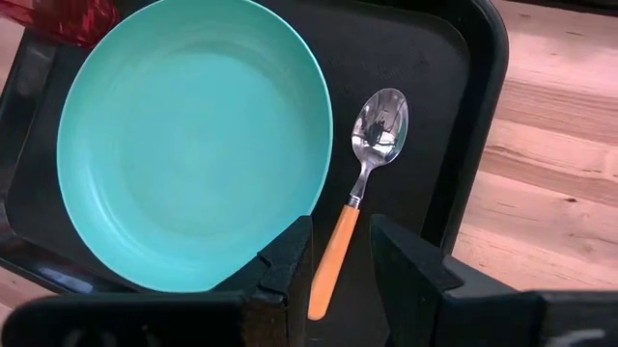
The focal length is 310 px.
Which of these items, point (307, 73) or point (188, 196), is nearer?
point (307, 73)

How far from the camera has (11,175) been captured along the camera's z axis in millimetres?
328

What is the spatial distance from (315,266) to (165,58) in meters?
0.24

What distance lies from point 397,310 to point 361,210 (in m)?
0.18

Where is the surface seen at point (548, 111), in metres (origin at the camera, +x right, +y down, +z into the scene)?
(0.184, -0.050, 0.244)

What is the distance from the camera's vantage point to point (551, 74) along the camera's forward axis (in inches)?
9.67

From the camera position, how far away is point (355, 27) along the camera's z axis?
0.913 feet

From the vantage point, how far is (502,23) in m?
0.24

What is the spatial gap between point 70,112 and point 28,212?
0.416 ft

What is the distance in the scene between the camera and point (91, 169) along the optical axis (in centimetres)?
29.0

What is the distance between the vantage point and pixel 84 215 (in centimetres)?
27.6

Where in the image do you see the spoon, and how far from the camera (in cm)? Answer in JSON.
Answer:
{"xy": [362, 173], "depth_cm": 25.9}

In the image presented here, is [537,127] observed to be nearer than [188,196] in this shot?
Yes

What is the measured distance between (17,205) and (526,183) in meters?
0.48

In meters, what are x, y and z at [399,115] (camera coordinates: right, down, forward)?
(0.066, -0.047, 0.244)

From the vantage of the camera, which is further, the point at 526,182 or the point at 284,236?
the point at 526,182

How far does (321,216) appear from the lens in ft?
0.88

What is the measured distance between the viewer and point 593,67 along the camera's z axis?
0.24 meters
